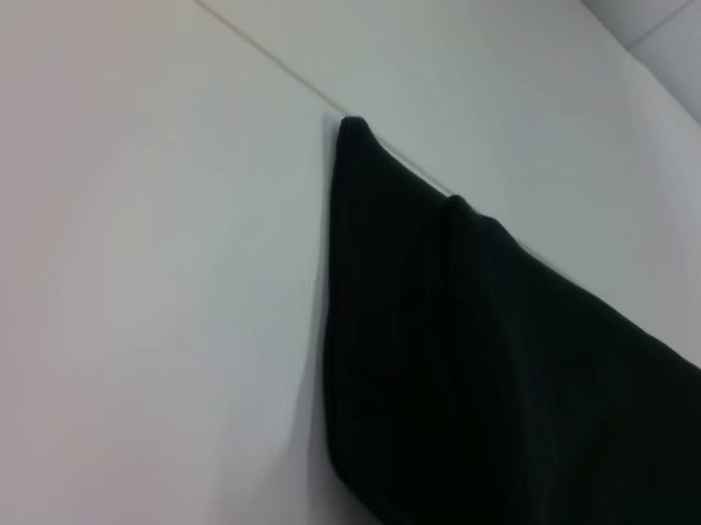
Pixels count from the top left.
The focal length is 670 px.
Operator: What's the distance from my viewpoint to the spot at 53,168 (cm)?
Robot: 20.0 cm or so.
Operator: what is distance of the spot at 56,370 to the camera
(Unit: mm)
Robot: That's 167 mm.
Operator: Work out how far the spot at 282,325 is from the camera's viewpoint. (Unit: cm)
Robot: 22.9 cm from the camera.
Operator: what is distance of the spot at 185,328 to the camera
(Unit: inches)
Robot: Approximately 7.9 in.
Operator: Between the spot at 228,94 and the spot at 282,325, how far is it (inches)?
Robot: 4.1 in
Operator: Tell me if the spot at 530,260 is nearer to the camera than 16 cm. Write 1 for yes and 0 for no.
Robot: 0
